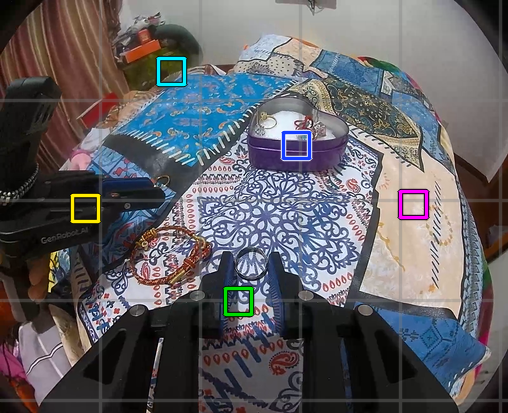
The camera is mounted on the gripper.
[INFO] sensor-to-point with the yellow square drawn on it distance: 10.1 cm
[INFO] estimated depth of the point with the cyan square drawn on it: 121.0 cm
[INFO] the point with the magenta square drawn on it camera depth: 16.2 cm
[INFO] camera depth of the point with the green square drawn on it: 10.8 cm
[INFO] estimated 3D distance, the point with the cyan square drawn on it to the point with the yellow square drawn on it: 165.7 cm
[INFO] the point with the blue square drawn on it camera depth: 15.0 cm
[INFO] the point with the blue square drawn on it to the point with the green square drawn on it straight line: 12.4 cm
